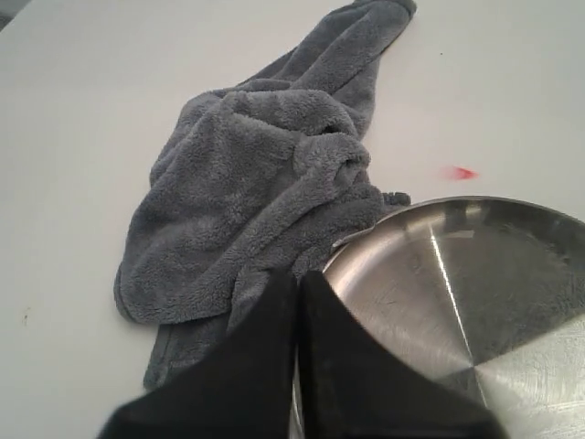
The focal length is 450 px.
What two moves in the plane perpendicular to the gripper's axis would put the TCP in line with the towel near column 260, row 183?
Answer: 2.4 centimetres to the left and 4.1 centimetres down
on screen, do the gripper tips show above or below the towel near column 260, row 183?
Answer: below
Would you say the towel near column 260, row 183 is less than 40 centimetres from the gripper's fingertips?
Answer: yes
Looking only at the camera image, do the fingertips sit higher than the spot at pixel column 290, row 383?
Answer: yes
